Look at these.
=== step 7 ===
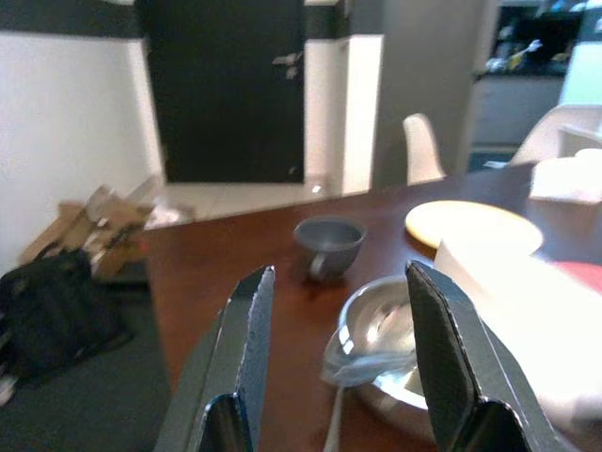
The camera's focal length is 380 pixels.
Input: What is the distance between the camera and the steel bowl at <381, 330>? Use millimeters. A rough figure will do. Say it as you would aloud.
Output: Three hundred fifty-six millimetres
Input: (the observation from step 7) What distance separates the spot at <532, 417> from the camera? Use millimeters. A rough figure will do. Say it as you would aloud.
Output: Sixty-one millimetres
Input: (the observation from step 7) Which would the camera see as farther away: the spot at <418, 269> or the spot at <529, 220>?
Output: The spot at <529, 220>
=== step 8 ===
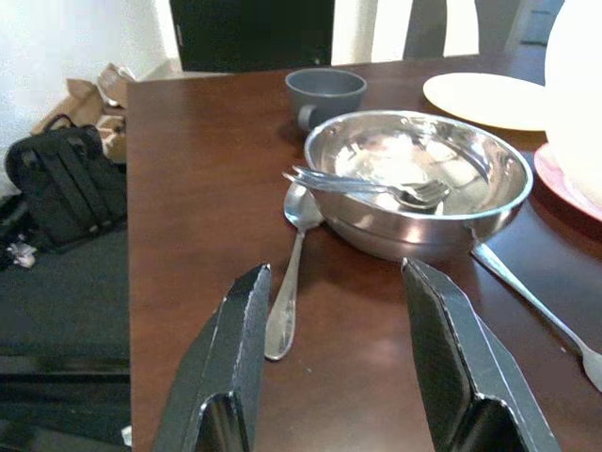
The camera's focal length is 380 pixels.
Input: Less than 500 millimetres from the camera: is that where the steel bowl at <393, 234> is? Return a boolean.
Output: True
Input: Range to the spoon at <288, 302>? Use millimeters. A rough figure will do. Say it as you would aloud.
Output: Two hundred sixty-four millimetres
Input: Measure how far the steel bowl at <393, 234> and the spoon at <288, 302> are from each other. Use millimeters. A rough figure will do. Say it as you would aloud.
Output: Eighty-six millimetres
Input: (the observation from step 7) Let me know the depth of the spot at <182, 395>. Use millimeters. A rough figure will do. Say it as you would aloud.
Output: Sixty-seven millimetres
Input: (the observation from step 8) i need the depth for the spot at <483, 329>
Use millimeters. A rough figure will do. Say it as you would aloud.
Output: Seventy-seven millimetres
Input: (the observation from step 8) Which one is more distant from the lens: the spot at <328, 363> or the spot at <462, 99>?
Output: The spot at <462, 99>
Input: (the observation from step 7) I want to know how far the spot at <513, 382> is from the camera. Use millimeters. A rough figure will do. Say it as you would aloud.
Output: Sixty-seven millimetres
